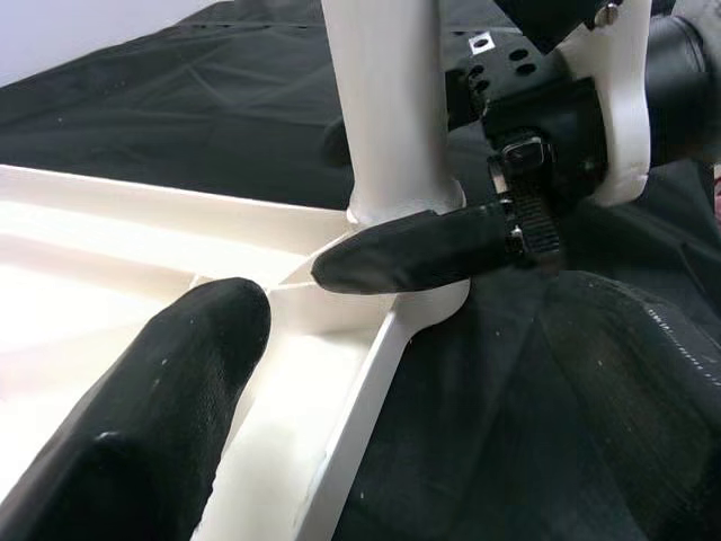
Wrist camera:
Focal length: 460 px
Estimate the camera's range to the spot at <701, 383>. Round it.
2 inches

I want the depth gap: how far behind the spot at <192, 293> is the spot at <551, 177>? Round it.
2 inches

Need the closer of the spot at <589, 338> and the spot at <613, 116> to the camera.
the spot at <589, 338>

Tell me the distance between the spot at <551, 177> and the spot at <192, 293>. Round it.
4 inches

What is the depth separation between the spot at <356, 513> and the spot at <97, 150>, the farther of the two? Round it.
8 inches

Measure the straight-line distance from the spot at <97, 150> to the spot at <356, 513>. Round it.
13 inches

